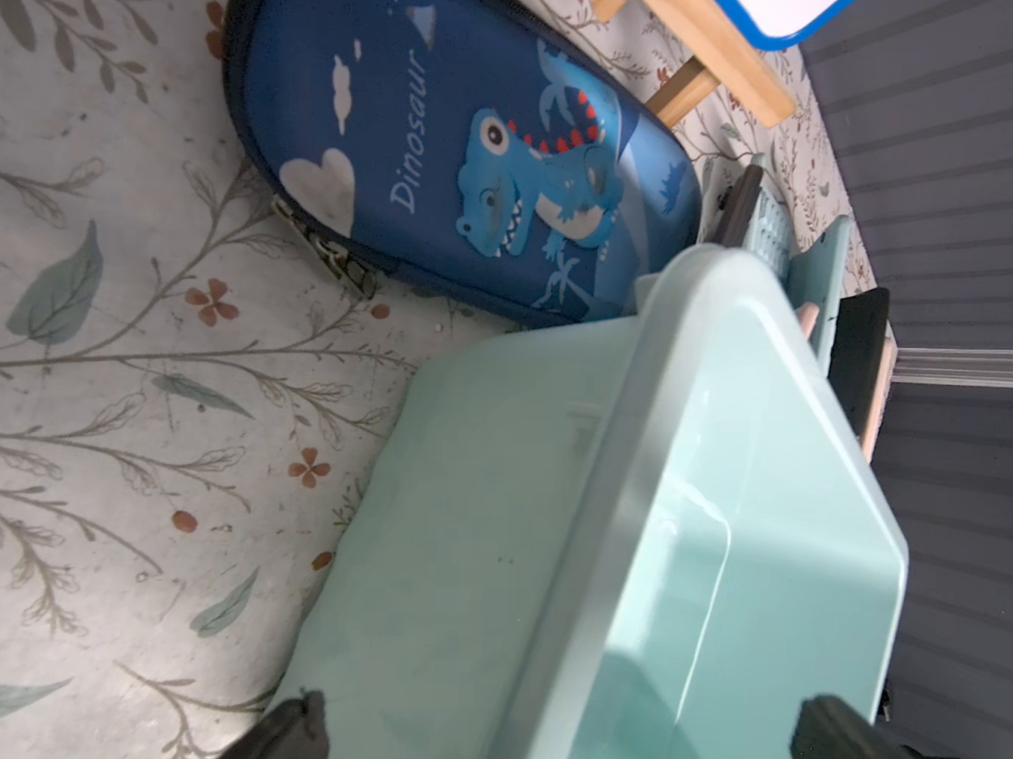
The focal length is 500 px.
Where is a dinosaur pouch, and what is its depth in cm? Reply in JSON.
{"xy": [442, 138], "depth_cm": 17.7}
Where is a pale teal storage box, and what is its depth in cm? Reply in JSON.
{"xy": [621, 561], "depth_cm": 9.6}
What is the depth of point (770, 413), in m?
0.176
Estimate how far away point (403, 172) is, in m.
0.169
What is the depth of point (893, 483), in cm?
79.0
